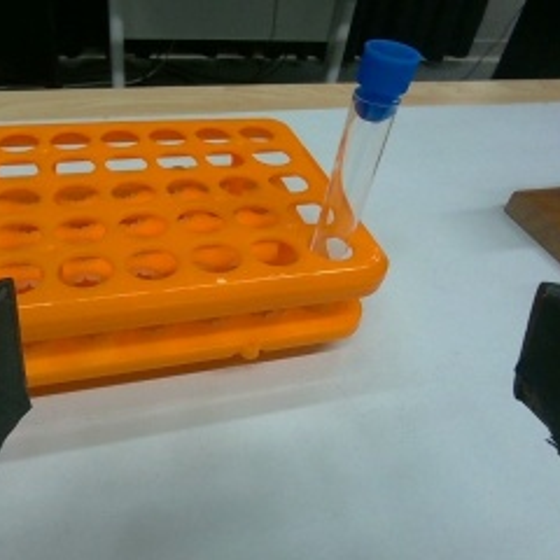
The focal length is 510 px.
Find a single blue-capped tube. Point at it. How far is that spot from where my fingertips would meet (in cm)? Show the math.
Where the fingertips would meet: pixel (265, 314), depth ≈ 11.4 cm
Single blue-capped tube: pixel (358, 145), depth ≈ 16.3 cm
Ahead = object depth - fingertip depth = 16.3 - 11.4 = 4.9 cm
Right of the fingertips ≈ 3.4 cm
Down from the fingertips ≈ -5.1 cm
Total distance = √(ahead² + right² + down²) = √(4.9² + 3.4² + (-5.1)²) = 7.8 cm
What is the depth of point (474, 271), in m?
0.269
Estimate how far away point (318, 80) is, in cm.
209.0
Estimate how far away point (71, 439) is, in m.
0.176
